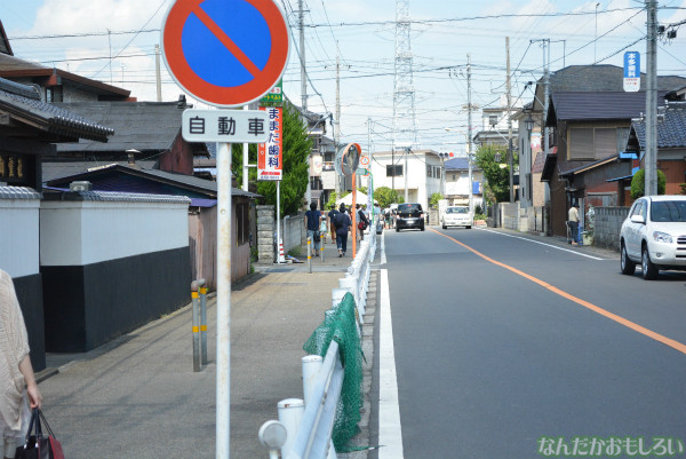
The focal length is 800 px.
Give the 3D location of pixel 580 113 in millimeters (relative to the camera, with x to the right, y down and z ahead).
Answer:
(12335, -6004, 41688)

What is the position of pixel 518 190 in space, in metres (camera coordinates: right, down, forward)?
(14.27, -3.16, 65.19)

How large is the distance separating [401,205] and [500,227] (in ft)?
34.3

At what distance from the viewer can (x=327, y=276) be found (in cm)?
2084

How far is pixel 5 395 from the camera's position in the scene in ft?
12.7

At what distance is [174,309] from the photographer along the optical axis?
46.4 ft

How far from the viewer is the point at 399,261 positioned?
2533 centimetres

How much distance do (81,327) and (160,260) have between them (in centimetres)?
375

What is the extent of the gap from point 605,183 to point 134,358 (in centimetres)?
2992

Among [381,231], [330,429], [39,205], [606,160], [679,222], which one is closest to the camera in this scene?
[330,429]

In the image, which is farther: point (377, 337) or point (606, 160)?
point (606, 160)

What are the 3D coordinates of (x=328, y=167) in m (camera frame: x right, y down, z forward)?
(-1.41, -6.10, 79.19)

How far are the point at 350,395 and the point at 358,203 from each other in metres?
49.2

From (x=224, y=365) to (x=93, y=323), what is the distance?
6763 millimetres

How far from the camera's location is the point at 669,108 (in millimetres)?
31422

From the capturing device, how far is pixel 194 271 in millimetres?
16391

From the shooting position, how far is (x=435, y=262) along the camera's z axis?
2392cm

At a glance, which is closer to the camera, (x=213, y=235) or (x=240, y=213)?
(x=213, y=235)

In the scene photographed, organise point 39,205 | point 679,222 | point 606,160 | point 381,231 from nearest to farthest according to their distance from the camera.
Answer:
point 39,205
point 679,222
point 606,160
point 381,231

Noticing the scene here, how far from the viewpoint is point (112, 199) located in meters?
11.0

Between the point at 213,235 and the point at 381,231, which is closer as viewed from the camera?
the point at 213,235

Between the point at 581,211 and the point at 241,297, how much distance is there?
25.2 m

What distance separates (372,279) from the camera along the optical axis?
19.4 metres
